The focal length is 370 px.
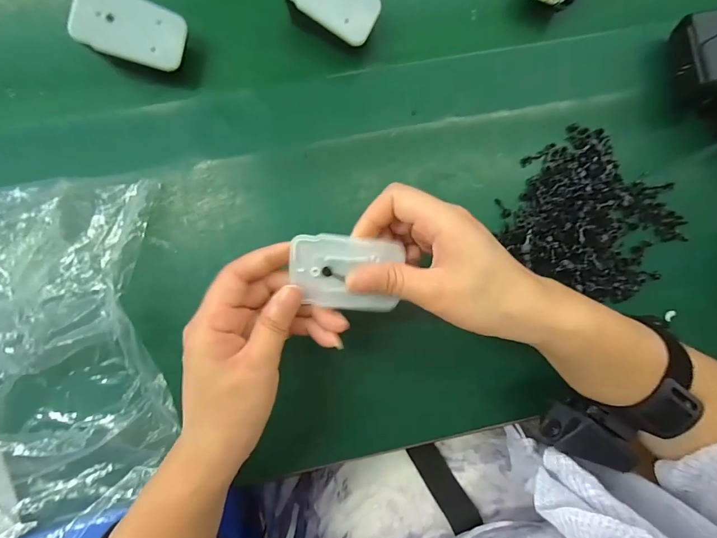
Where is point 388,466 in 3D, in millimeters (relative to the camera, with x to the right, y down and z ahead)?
(25, 167, 312)

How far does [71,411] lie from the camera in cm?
27.7

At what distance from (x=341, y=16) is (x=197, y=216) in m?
0.18

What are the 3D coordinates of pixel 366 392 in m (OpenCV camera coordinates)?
(0.007, 0.102, 0.306)

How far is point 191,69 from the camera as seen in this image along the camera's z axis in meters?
0.30

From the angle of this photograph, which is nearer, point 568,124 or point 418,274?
point 418,274

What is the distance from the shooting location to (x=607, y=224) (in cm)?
30.1

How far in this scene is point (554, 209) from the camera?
29.4cm

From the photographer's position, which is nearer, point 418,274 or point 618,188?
point 418,274

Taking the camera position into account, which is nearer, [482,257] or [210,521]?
[482,257]

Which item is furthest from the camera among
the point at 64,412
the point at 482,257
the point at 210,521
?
the point at 64,412

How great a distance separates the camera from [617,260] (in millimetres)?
302

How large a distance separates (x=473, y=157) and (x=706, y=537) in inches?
10.53

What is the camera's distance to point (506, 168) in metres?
0.30

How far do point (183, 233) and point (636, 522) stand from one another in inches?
13.15

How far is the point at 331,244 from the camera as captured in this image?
0.22 meters

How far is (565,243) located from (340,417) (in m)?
0.23

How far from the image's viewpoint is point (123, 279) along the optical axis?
26.3 cm

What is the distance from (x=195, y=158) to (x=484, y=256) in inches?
8.86

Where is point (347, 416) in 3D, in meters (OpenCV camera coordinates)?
(-0.008, 0.120, 0.300)

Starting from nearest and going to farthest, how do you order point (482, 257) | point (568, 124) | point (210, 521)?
point (482, 257), point (210, 521), point (568, 124)

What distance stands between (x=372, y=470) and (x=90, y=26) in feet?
1.28

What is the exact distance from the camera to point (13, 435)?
26.7 cm
